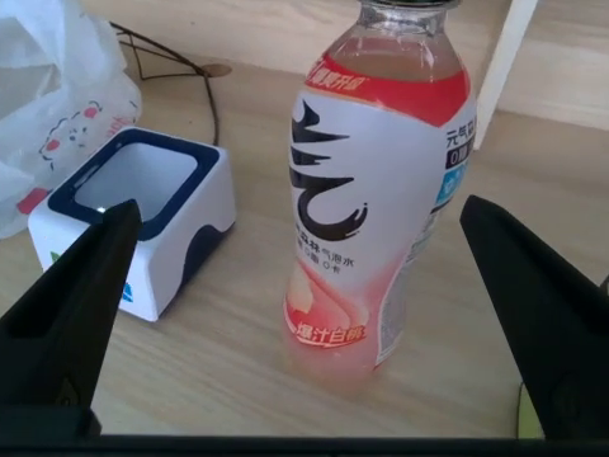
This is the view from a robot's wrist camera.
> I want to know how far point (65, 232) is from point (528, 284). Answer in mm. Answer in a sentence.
Point (528, 284) lies at a distance from point (65, 232) of about 239 millimeters.
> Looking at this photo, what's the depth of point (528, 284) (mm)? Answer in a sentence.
Along the camera's viewing axis, point (528, 284) is 98 millimeters out.
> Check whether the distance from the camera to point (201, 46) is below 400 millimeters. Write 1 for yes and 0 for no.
0
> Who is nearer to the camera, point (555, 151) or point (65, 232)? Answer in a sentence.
Comparing point (555, 151) and point (65, 232), the smaller distance from the camera belongs to point (65, 232).
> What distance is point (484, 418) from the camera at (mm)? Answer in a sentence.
Looking through the camera, point (484, 418) is about 242 millimeters away.
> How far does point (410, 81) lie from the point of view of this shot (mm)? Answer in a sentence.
The distance between the camera and point (410, 81) comes out to 129 millimeters.
